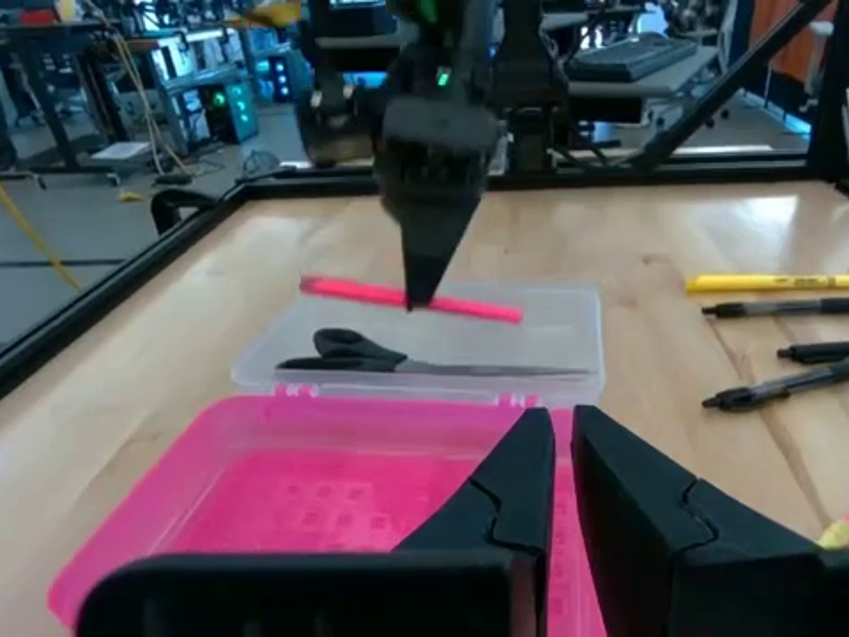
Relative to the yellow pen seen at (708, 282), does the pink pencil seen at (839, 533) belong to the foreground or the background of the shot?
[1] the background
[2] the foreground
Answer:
[2]
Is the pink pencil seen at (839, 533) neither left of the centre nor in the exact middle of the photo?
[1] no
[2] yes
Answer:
[2]
